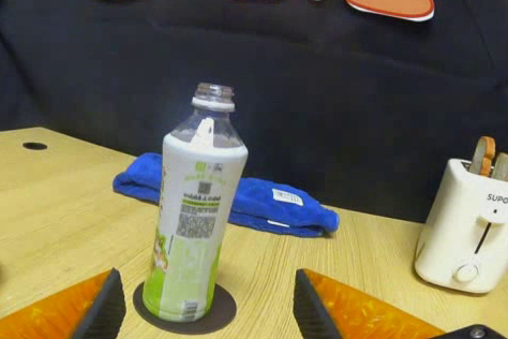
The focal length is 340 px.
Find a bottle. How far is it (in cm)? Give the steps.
Pixel: (202, 145)
Edge pixels: (159, 198), (231, 207)
Size in the image = sqrt((231 - 159)^2 + (207 - 198)^2) = 73 px
Real size ≈ 5.0 cm
Depth = focal length * real size / size in the image = 340 * 5.0 / 73 = 23.3 cm
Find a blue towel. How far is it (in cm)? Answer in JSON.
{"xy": [273, 207], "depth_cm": 49.3}
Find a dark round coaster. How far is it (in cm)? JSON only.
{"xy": [217, 320], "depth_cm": 27.1}
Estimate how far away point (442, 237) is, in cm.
32.9
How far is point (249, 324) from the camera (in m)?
0.269
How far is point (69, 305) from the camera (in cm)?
10.4
